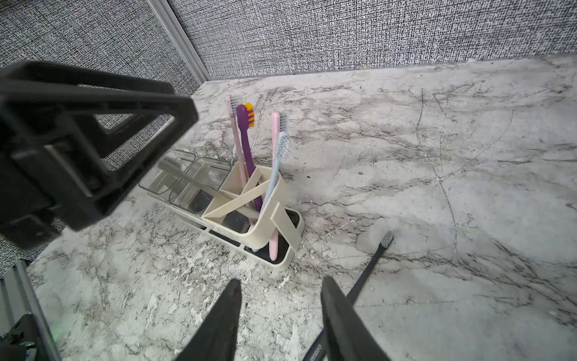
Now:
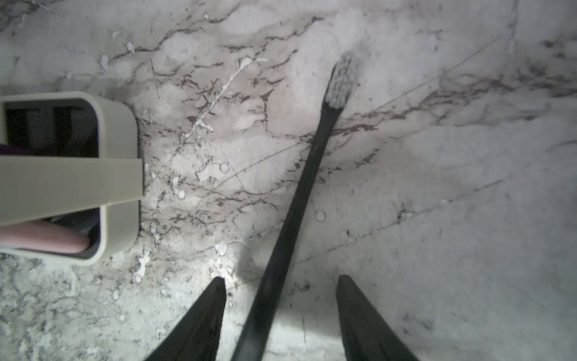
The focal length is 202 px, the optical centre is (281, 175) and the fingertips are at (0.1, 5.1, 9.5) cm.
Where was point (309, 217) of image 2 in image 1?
[366, 287]
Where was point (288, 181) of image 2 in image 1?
[360, 268]
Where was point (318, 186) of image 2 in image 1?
[372, 275]
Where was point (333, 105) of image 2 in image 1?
[383, 245]
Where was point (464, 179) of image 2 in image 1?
[436, 295]
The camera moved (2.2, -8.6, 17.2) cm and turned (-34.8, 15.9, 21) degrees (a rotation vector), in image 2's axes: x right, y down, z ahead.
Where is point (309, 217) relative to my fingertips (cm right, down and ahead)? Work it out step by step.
In image 1: (366, 287)
Lens distortion: small, but non-square pixels can throw off triangulation
Estimated depth: about 9.8 cm
Right of the camera = (x - centre x) * depth / focal length = (309 - 281) * 9.8 / 202 = 1.4 cm
Down from the camera = (y - centre y) * depth / focal length = (217 - 175) * 9.8 / 202 = 2.0 cm
Offset = (right, down, depth) - fingertips = (1.4, 2.0, 9.8) - (0.1, 5.1, 9.5) = (1.3, -3.1, 0.3) cm
Between the fingers? no
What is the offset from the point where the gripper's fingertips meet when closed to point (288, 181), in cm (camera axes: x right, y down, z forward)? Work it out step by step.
In image 1: (360, 268)
Lens distortion: small, but non-square pixels can throw off triangulation
Estimated depth: about 10.0 cm
Right of the camera = (x - centre x) * depth / focal length = (288 - 281) * 10.0 / 202 = 0.3 cm
Down from the camera = (y - centre y) * depth / focal length = (181 - 175) * 10.0 / 202 = 0.3 cm
Offset = (right, down, depth) - fingertips = (0.3, 0.3, 10.0) - (0.1, 5.1, 9.5) = (0.2, -4.8, 0.5) cm
Between the fingers? no
